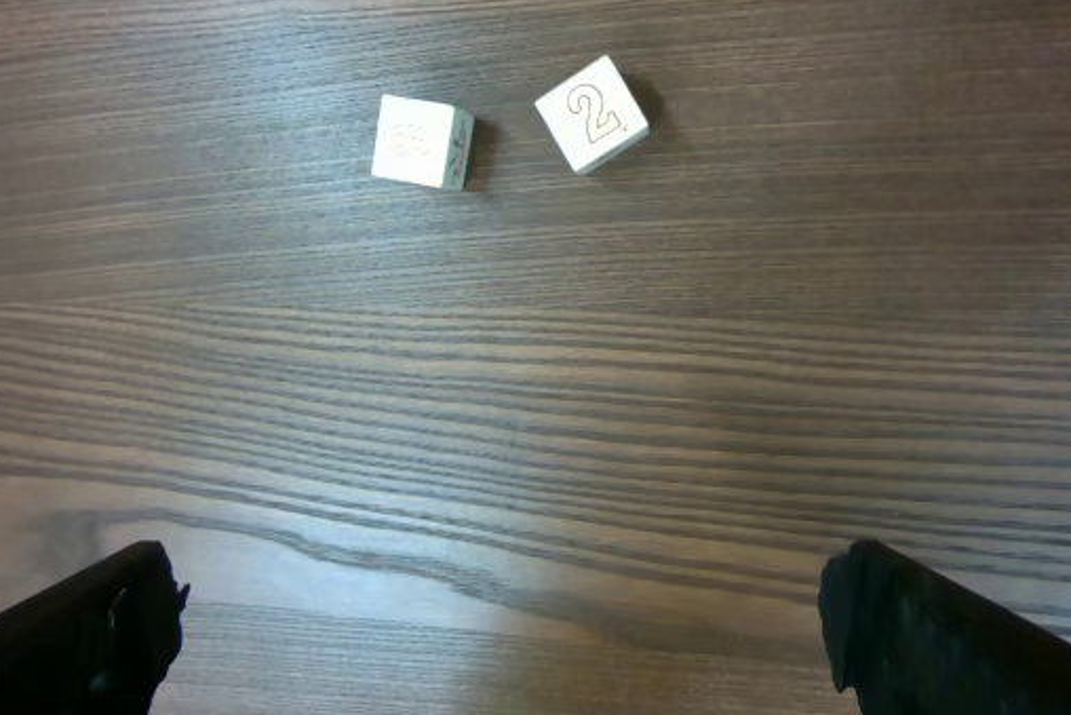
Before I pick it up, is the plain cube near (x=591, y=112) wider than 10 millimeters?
Yes.

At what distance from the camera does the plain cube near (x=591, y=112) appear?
Roughly 240 millimeters from the viewpoint.

